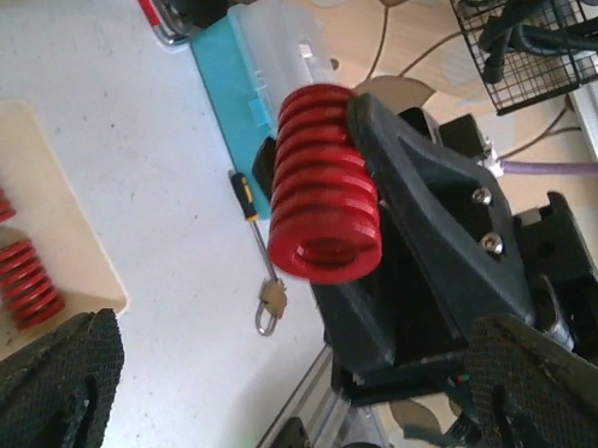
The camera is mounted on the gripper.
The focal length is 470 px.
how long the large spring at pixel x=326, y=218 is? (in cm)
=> 5.3
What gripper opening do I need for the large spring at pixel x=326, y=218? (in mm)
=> 25
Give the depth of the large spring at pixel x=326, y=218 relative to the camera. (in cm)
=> 10.8
